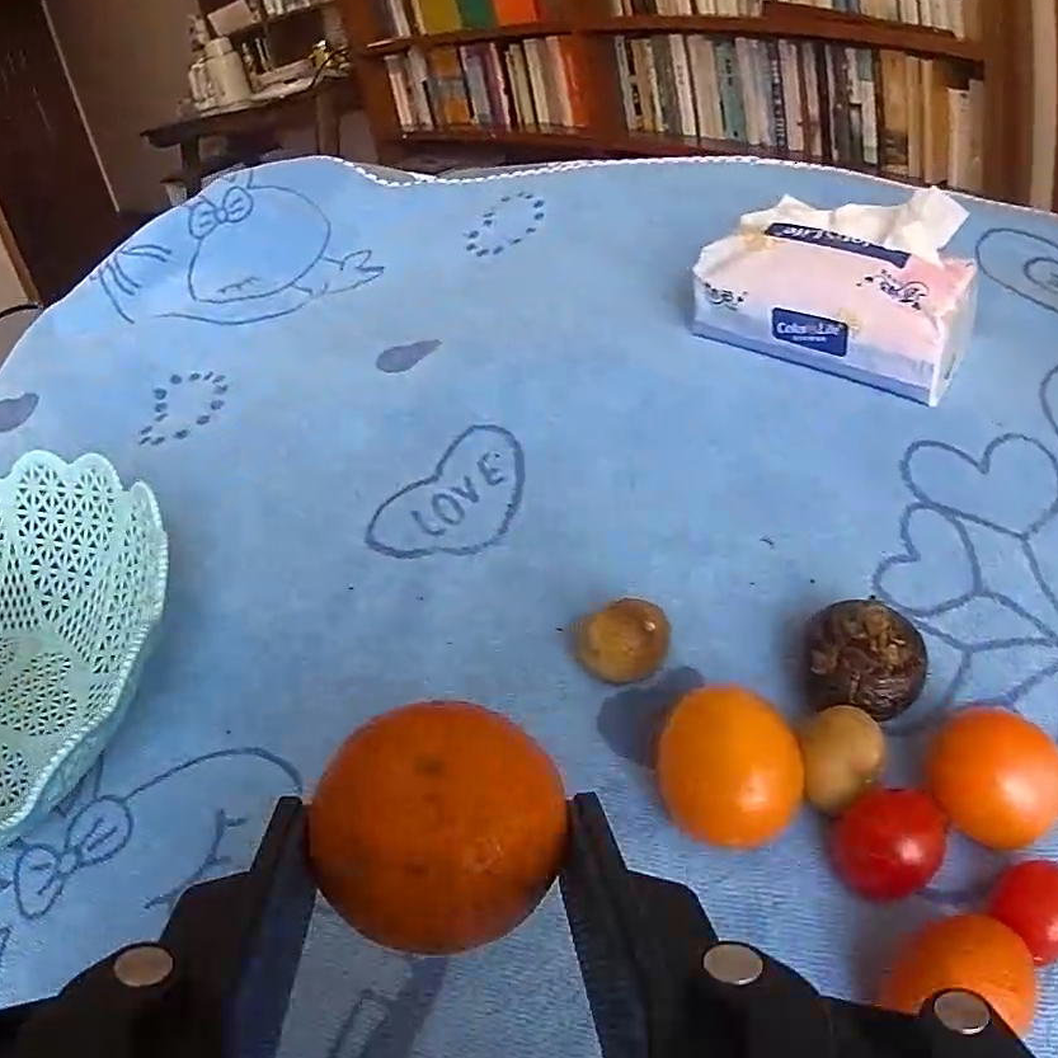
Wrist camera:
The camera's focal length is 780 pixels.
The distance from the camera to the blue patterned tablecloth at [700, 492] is 28.2cm.
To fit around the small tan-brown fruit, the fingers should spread 2.9cm.
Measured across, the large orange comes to 3.7cm.
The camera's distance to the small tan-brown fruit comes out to 22.3cm.
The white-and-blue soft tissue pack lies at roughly 28.7cm from the camera.
